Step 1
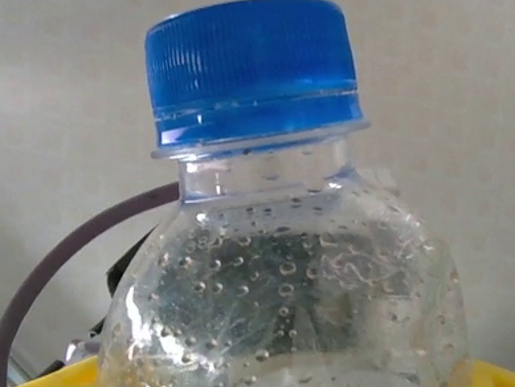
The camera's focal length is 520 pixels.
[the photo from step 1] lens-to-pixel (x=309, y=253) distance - 0.07 metres
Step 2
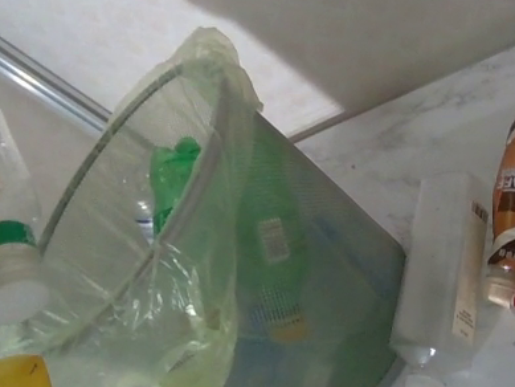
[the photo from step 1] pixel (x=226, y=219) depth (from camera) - 0.08 metres
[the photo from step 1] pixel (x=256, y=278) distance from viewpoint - 0.07 metres
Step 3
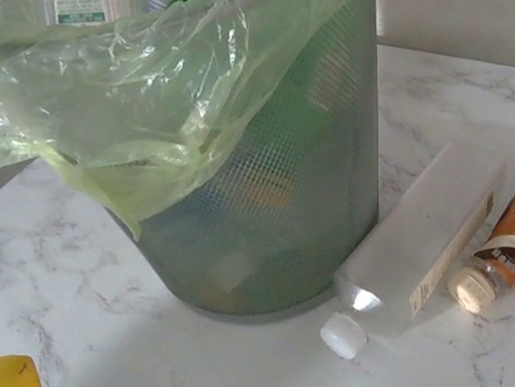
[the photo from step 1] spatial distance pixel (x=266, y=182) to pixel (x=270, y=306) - 0.02 metres
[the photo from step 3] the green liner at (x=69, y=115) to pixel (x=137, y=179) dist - 0.05 metres
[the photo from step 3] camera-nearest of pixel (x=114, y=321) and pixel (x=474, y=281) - pixel (x=474, y=281)
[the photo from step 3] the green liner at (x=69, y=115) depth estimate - 0.24 metres
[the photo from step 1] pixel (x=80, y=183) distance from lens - 0.69 metres
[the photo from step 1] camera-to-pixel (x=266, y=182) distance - 0.08 metres
